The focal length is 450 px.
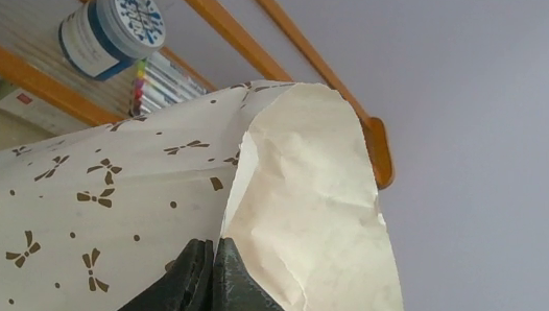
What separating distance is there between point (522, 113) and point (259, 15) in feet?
1.109

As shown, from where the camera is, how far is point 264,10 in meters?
0.451

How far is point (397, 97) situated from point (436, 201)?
14.8cm

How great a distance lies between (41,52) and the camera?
0.363m

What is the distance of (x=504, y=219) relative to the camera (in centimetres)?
58.0

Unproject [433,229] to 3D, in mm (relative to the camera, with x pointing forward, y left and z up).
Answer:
(618, -212, -99)

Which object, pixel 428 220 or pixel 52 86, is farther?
pixel 428 220

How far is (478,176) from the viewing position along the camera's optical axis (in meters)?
0.586

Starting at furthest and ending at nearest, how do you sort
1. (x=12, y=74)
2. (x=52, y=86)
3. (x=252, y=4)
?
(x=252, y=4) → (x=52, y=86) → (x=12, y=74)

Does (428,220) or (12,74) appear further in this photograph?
(428,220)

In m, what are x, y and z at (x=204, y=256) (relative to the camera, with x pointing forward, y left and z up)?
(0.124, 0.020, -0.028)

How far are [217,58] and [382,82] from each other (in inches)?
8.73

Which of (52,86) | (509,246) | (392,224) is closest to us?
(52,86)

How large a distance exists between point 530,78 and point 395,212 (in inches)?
9.06

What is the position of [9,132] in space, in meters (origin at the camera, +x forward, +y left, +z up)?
(0.460, 0.285, 0.026)

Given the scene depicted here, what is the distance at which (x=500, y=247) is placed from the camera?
23.07 inches

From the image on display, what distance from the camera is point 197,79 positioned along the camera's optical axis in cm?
52.8

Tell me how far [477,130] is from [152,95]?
1.301ft

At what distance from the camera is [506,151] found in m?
0.568

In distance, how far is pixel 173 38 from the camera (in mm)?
538

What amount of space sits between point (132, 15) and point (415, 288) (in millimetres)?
514

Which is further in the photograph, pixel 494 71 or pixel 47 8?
pixel 494 71

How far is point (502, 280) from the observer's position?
59.1 cm
